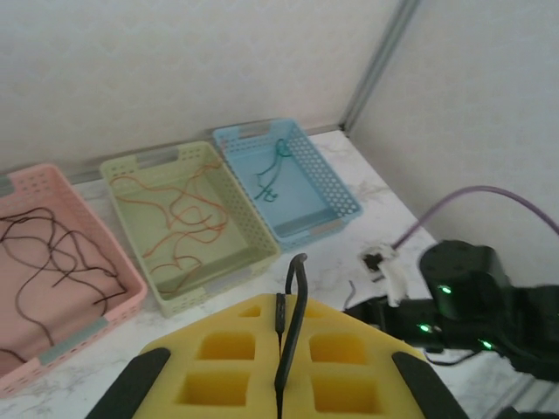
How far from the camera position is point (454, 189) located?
85.2 cm

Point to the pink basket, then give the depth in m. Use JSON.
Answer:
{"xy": [84, 336], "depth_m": 0.425}

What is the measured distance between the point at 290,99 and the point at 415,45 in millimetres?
314

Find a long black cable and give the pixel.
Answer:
(301, 305)

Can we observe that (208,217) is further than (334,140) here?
No

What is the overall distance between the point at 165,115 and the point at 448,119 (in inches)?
24.44

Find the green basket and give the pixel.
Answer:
[218,279]

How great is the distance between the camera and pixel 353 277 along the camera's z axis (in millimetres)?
682

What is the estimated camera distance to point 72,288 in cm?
52.5

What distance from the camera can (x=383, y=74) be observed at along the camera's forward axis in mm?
880

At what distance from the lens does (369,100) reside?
942 millimetres

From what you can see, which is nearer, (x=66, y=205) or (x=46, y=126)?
(x=46, y=126)

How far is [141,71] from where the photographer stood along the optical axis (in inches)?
22.35

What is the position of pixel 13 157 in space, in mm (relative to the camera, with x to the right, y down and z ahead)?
(-451, -87, 575)

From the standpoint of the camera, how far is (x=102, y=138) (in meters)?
0.636

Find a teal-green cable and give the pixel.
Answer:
(275, 167)

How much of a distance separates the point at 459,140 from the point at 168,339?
2.750 ft

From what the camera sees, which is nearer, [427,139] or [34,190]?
[34,190]

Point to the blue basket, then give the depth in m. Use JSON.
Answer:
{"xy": [310, 231], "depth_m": 0.618}

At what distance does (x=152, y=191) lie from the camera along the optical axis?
0.671 meters

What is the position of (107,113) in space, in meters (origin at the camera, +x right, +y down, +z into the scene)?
(-0.301, -0.170, 0.599)

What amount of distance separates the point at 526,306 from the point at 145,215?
1.924ft
